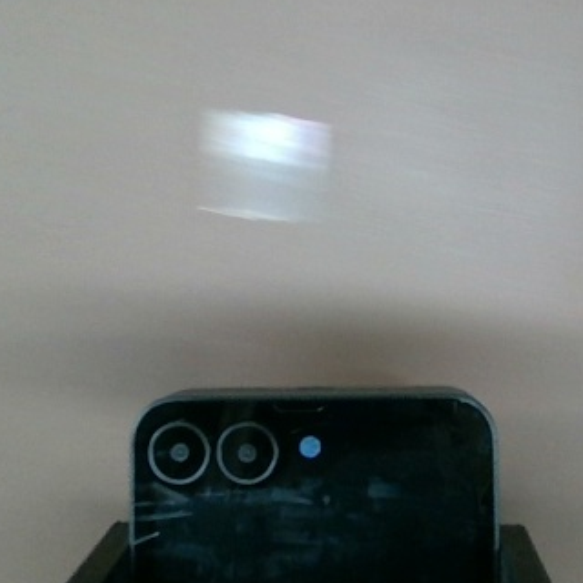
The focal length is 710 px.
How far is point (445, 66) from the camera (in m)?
0.20
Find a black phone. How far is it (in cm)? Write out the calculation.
Pixel: (314, 529)
Endpoints: (132, 550), (498, 550)
Size in the image = 498 − 132 = 366 px
Actual size ≈ 6.9 cm
Depth = focal length × actual size ÷ size in the image = 710 × 6.9 ÷ 366 = 13.4 cm
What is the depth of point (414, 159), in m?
0.20
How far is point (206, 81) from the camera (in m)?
0.20
